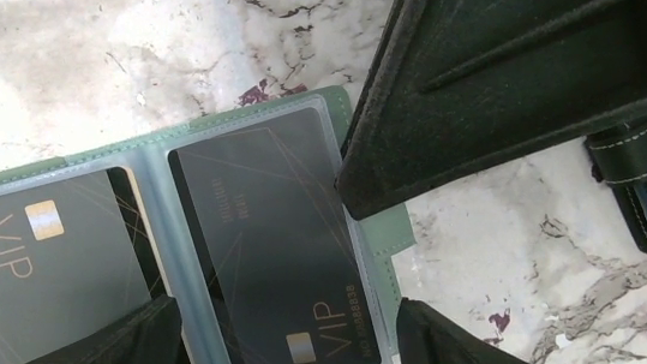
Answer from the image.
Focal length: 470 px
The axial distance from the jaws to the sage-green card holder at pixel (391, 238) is 4 centimetres.
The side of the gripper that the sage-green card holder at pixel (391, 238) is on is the right.
